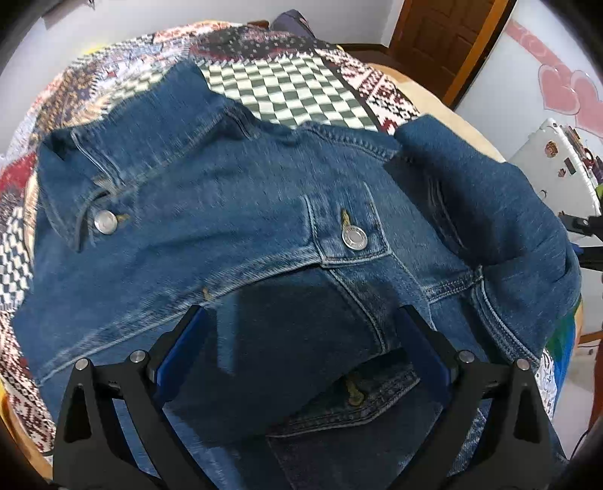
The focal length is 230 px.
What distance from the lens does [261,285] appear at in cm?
12.9

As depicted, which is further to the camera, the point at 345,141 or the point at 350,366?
the point at 345,141

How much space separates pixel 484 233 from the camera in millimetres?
111

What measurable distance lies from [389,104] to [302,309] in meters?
0.228

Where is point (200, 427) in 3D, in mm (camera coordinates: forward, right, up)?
(94, -60, -110)

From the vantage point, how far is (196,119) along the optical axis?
0.143 meters

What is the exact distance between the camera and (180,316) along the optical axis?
119mm

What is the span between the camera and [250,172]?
0.155 meters

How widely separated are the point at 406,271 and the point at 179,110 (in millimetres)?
203

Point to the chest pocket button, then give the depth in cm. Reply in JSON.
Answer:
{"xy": [353, 238], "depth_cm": 13.4}

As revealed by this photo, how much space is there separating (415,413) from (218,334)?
0.411ft

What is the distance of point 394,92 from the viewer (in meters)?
0.220

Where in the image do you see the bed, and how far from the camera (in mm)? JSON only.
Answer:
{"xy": [302, 83], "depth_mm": 216}

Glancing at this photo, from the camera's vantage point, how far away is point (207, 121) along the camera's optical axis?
5.73 inches

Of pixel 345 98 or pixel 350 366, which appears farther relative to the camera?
pixel 345 98

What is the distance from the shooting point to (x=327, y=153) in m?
0.170

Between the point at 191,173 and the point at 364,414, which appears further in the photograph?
the point at 191,173

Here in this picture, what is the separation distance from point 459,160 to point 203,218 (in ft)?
0.547

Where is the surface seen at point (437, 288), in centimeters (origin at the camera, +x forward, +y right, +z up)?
(14.0, 9.5, -3.2)
